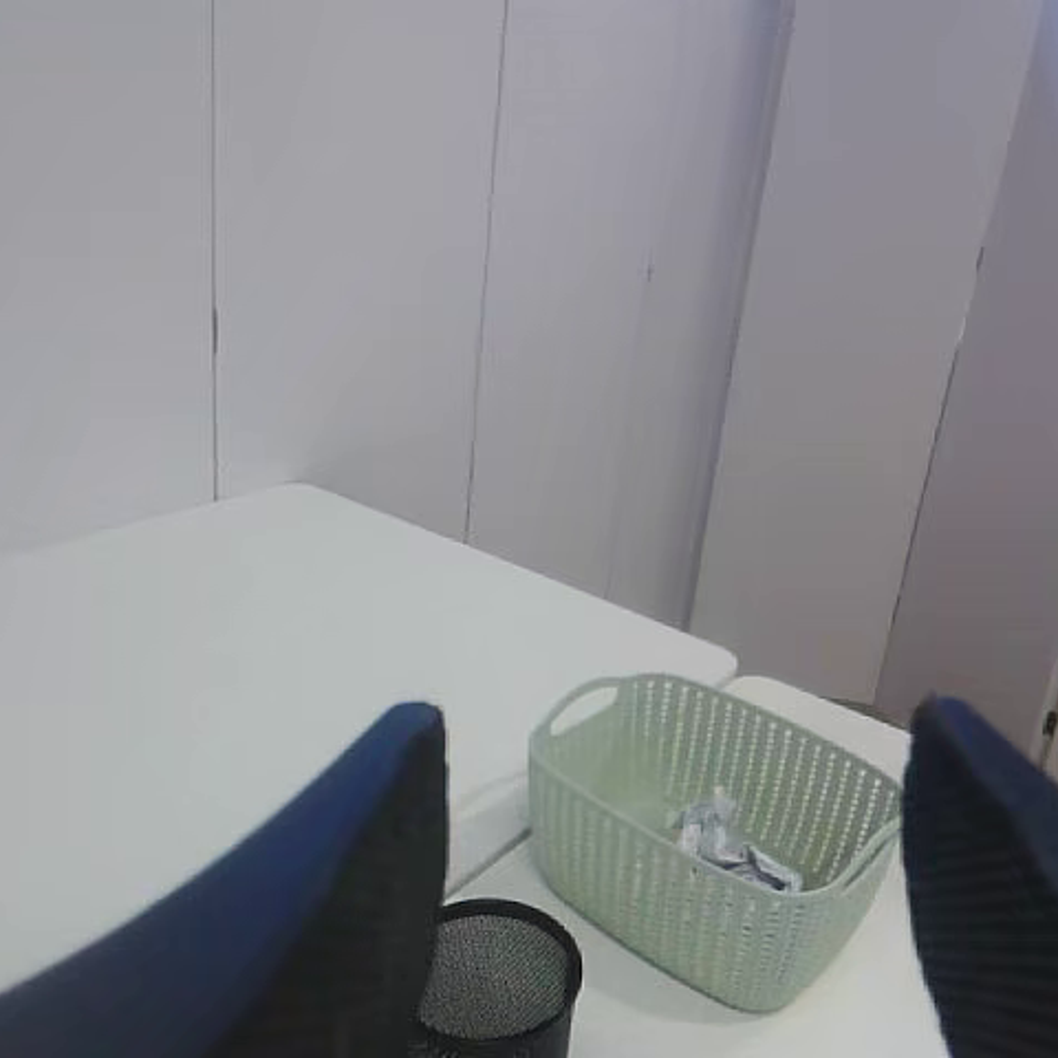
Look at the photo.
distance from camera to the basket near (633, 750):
77.1 cm
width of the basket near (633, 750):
21.8 cm
